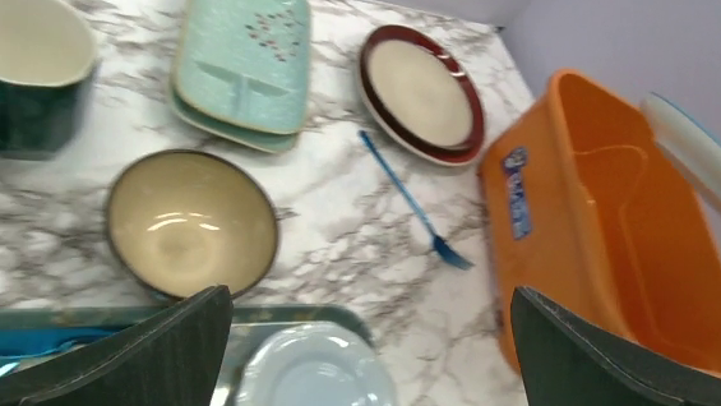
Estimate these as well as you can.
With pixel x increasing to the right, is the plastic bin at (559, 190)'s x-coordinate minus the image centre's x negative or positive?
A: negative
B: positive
B
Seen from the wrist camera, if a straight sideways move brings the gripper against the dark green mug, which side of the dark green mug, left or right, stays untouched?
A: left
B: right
A
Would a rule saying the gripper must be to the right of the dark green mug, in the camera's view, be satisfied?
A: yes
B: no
A
